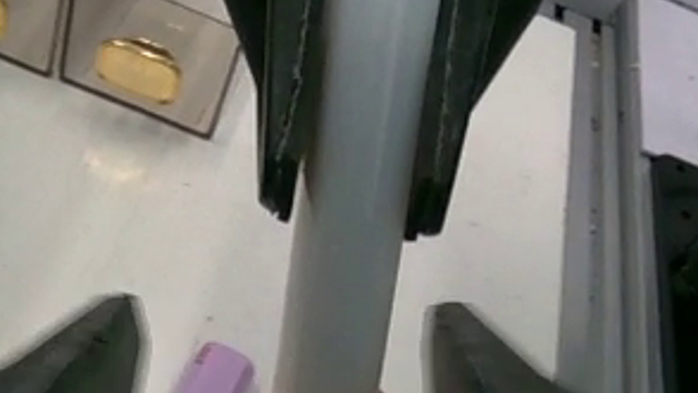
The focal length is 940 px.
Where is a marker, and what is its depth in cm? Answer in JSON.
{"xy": [368, 232], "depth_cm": 13.1}
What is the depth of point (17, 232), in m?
0.382
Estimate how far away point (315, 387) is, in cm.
13.5
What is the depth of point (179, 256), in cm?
39.9
